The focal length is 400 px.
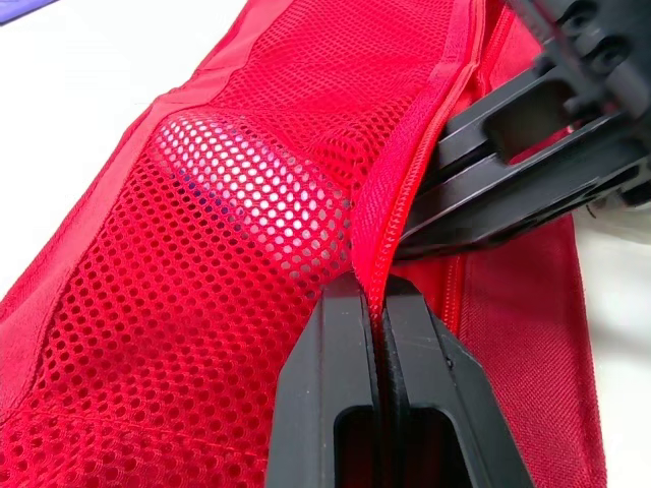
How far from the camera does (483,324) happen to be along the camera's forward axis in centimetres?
11.7

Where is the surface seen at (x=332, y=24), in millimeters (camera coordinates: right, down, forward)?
(2, -98, 176)

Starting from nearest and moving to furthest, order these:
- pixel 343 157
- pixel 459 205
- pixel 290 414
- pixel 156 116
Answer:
1. pixel 290 414
2. pixel 459 205
3. pixel 343 157
4. pixel 156 116

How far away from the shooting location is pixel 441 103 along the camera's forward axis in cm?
11.9

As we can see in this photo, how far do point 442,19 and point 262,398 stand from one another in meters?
0.161

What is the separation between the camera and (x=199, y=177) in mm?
133

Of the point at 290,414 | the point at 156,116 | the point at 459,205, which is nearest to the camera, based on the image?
the point at 290,414

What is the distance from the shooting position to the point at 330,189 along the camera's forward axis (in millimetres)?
117

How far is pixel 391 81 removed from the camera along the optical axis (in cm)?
14.3

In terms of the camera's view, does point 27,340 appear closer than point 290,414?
No

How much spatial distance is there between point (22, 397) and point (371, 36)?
6.83 inches

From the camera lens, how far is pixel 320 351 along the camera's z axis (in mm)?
66

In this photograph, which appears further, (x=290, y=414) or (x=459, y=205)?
(x=459, y=205)

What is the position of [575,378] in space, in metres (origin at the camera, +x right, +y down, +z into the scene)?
(0.073, 0.039, 0.116)

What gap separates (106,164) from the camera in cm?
16.4

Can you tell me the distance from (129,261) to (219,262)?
1.08 inches

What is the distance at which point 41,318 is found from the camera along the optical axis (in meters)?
0.112

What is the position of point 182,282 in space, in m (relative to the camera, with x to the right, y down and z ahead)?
(-0.041, 0.011, 0.114)

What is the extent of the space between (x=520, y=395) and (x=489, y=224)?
0.053m

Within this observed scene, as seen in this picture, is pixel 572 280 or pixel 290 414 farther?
pixel 572 280

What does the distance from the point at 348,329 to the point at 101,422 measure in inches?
2.71

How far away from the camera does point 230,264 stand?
4.54 inches

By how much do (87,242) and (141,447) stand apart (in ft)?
0.224
